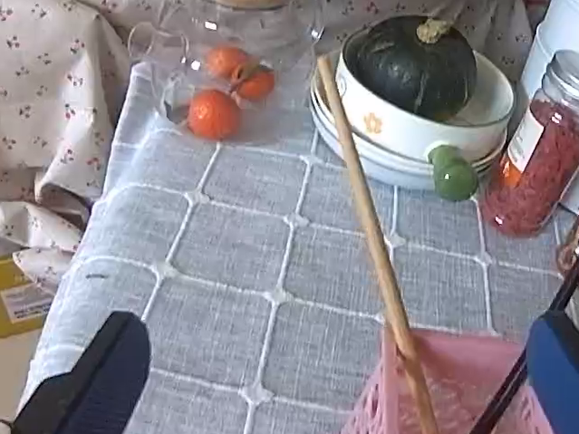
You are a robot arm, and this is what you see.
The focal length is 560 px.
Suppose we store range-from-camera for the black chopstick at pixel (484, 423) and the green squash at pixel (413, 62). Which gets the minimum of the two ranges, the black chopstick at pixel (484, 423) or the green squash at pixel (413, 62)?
the black chopstick

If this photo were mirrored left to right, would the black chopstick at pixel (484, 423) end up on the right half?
no

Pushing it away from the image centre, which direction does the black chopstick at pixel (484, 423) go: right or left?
right

